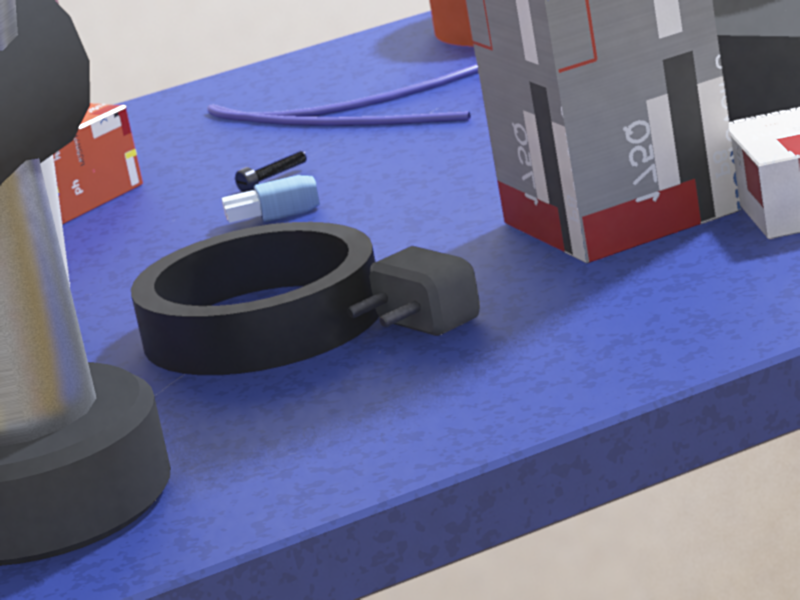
**The bolt located at column 272, row 169 vs the plug located at column 422, row 291, which is nearer the lens?**
The plug.

**How far is it from the surface at column 691, row 116 over to the bolt located at column 272, row 169?**
Around 23.3 centimetres, point to point.

**how far the plug located at column 422, row 291 from the surface at column 349, row 247**
Around 5.4 centimetres, point to point.

**Depth reading at the surface at column 349, row 247?**
95.8 centimetres, roughly.

**Measure the surface at column 376, row 286 to the surface at column 606, row 151, straight line.**
roughly 10.3 centimetres

**Find the distance between the surface at column 240, row 367 and the surface at column 91, row 328.**
Looks like 9.9 centimetres.

**Are the camera and the surface at column 91, row 328 separated by more than 200 centimetres?**
no

**camera to the surface at column 186, row 250 distance pls**
It's roughly 98.9 centimetres from the lens.

